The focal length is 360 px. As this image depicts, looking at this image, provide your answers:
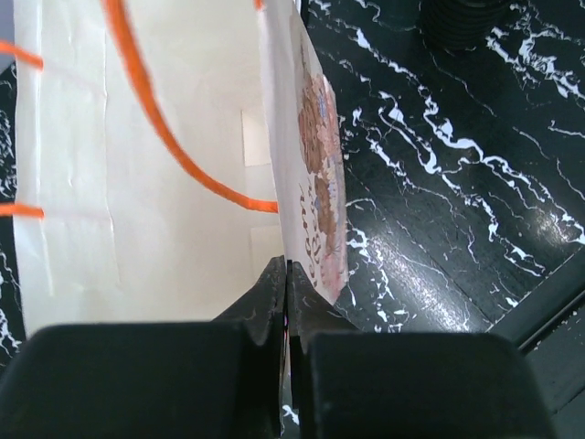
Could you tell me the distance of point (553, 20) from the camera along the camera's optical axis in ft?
1.398

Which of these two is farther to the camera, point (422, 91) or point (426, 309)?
point (422, 91)

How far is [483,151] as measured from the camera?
42.0 cm

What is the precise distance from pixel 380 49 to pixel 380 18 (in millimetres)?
43

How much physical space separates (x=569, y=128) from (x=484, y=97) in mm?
100

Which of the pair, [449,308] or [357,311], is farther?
[449,308]

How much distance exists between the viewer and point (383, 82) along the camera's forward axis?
445 millimetres

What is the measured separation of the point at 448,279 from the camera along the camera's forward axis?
16.13 inches

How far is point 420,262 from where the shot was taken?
41.6cm

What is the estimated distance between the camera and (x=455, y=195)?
1.375 ft

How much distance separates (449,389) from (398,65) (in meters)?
0.481

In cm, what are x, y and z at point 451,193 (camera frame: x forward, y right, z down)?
(42.0, 18.6, -3.5)

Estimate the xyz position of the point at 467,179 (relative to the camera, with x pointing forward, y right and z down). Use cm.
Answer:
(41.9, 20.5, -5.1)

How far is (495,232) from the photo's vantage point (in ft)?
1.340

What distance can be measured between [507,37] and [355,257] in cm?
32.8

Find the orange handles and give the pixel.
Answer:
(156,128)

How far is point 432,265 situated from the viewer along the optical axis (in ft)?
1.357
